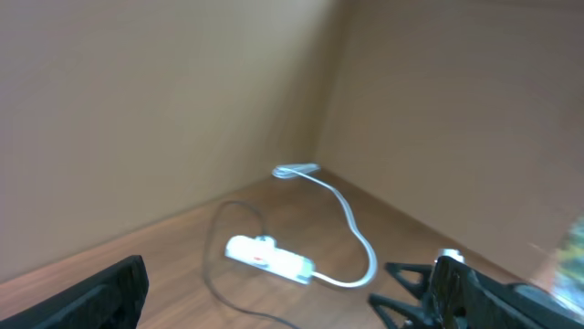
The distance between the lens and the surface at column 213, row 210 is 0.839 m.
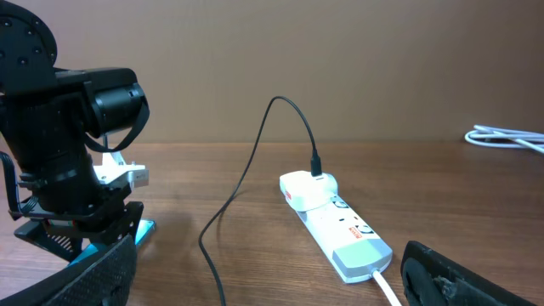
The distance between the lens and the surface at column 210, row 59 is 0.591 m.
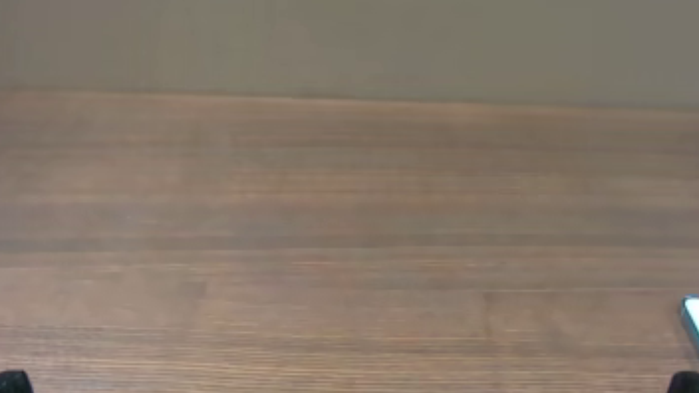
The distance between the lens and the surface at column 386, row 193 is 0.481 m.
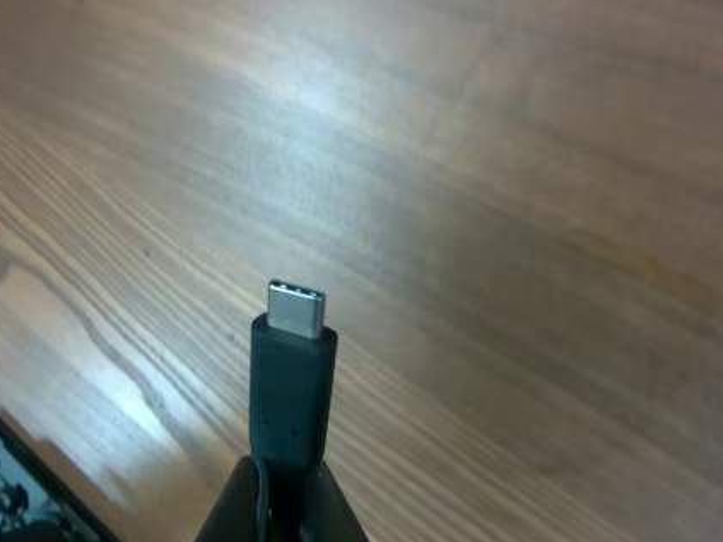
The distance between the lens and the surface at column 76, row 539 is 0.372 m.
